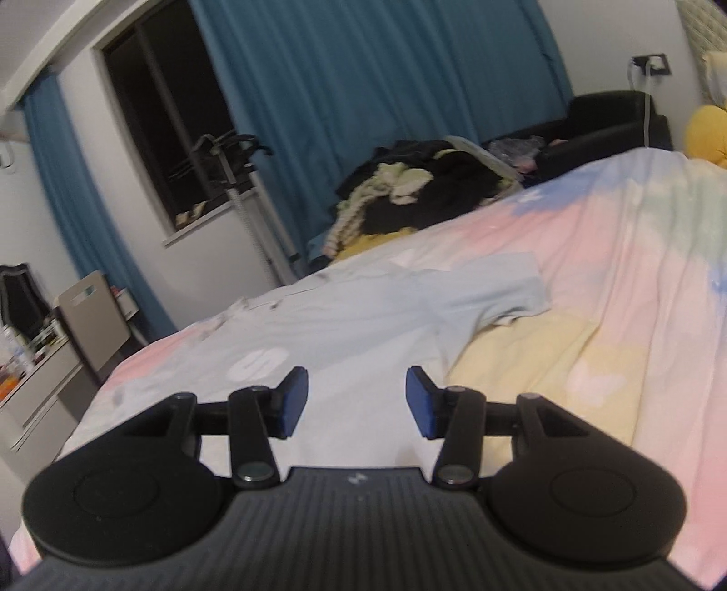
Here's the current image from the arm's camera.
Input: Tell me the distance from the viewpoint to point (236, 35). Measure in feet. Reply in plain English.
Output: Point (236, 35) sits 3.9 feet from the camera.
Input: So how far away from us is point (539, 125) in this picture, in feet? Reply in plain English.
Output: Looking through the camera, point (539, 125) is about 4.6 feet away.
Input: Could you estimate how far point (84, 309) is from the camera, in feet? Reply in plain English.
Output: Measured from the camera, point (84, 309) is 3.4 feet away.
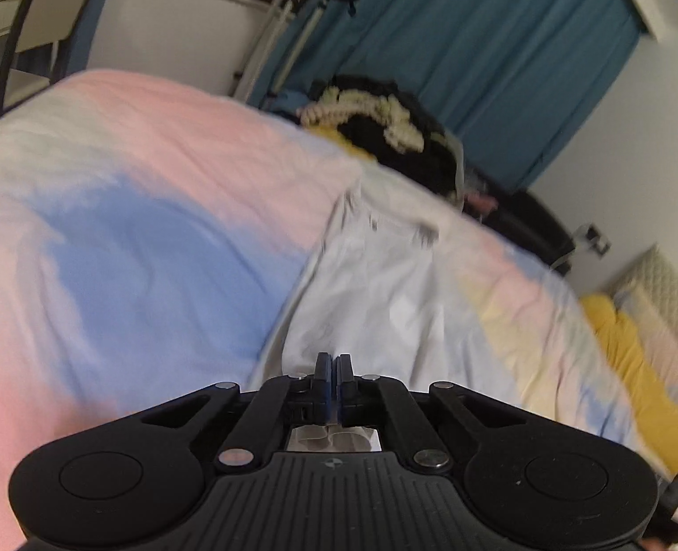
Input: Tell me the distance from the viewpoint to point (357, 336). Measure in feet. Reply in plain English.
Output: Point (357, 336) sits 1.0 feet from the camera.
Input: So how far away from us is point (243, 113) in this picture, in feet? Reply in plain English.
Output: Looking through the camera, point (243, 113) is about 1.6 feet away.
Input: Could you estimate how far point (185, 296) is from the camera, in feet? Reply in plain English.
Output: Measured from the camera, point (185, 296) is 0.8 feet away.
